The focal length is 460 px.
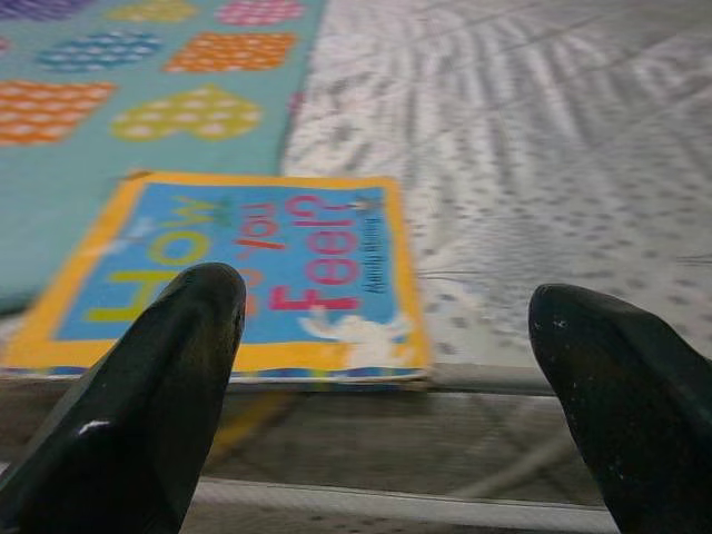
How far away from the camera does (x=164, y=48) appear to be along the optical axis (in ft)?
1.754

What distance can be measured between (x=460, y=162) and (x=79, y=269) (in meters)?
0.261

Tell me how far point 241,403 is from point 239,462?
38mm

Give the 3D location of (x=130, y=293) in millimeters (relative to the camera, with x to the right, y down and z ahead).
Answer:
(-115, 12, 224)

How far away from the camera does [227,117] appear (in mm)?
395

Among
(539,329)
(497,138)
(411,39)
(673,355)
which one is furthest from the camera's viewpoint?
(411,39)

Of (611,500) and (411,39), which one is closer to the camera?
(611,500)

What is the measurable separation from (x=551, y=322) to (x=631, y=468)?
3.1 centimetres

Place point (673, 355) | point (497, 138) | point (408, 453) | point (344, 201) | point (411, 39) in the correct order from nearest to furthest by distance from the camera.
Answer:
point (673, 355) < point (408, 453) < point (344, 201) < point (497, 138) < point (411, 39)

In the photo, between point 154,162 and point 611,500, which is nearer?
point 611,500

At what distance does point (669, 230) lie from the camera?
286 mm

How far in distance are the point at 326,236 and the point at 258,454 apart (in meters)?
0.123

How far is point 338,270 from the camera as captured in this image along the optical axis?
0.800 ft

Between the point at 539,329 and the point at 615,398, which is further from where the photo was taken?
the point at 539,329

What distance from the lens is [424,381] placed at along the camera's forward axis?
19.9 cm

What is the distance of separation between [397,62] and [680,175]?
11.98 inches

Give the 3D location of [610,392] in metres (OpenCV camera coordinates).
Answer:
(0.040, 0.020, 0.072)

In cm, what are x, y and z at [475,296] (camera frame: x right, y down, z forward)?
(6.1, 1.5, 24.3)

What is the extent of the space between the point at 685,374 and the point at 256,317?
0.181m

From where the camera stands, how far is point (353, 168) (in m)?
0.340

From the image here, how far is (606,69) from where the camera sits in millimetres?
491

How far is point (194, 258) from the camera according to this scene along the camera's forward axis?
0.246 meters

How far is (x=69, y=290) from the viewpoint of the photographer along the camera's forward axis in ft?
0.733
